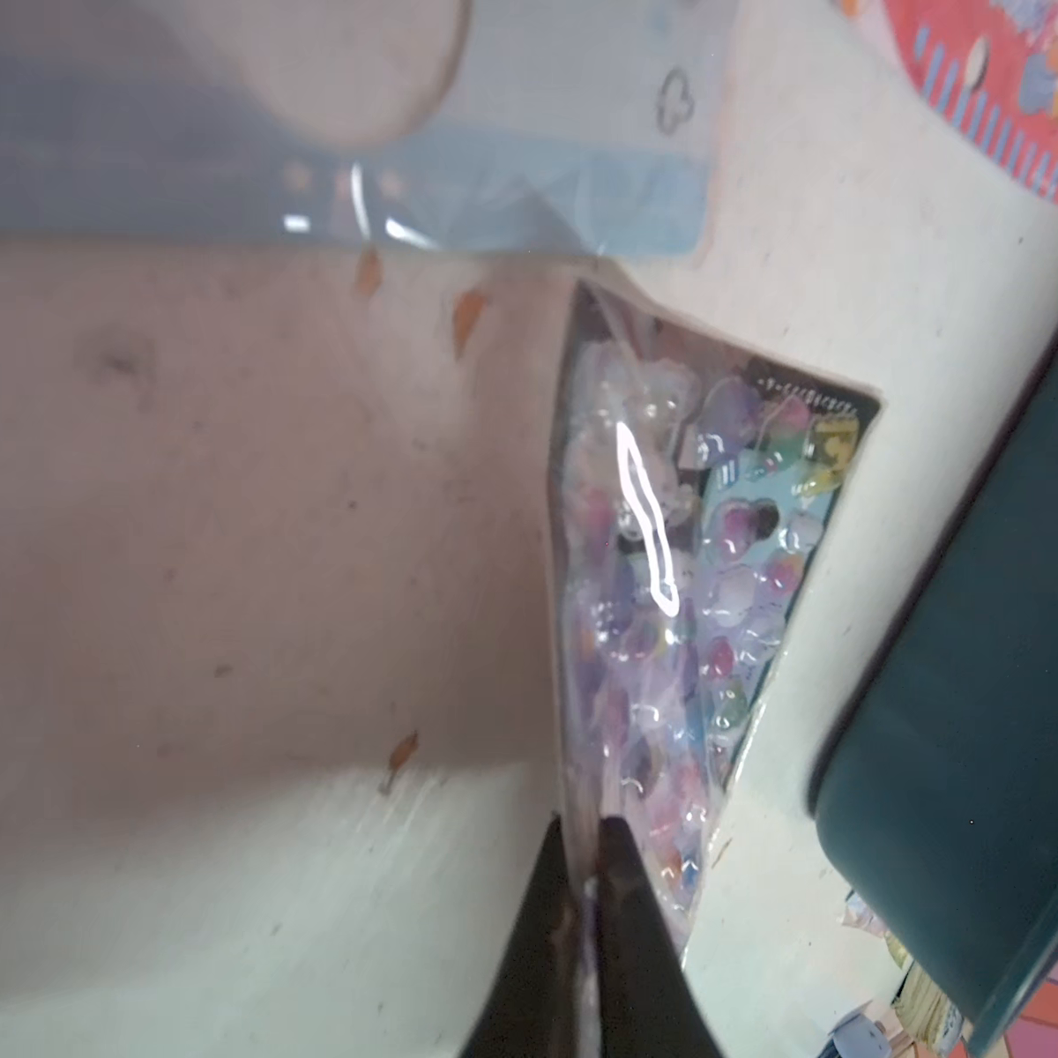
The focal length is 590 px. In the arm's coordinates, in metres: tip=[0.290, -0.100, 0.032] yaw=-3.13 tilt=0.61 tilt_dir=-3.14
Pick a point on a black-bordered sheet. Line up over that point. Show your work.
Black-bordered sheet: at (677, 567)
Spot straight below the gripper: (522, 770)
Gap right in the image ≈ 0.031 m
Gap up in the image ≈ 0.033 m
Image right, in the arm's axes = (cos(yaw), sin(yaw)) = (cos(-3.13), sin(-3.13)) = (-1.000, -0.012)
Image up, in the arm's axes = (-sin(yaw), cos(yaw)) = (0.012, -1.000)
Move = gap right * image right + gap up * image up = 0.031 * (-1.000, -0.012) + 0.033 * (0.012, -1.000) = (-0.031, -0.033) m
Goal = tip + move = (0.290, -0.100) + (-0.031, -0.033) = (0.259, -0.133) m
Length of the move = sqrt((-0.031)^2 + (-0.033)^2) = 0.045 m
Lined up already (within 0.02 m)? 0.045 >= 0.02, so no
